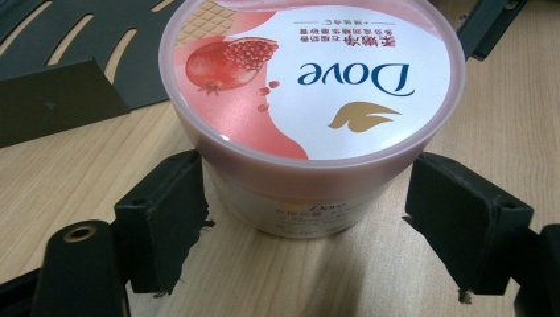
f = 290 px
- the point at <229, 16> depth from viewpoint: 9cm
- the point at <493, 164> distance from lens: 15cm
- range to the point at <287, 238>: 13cm
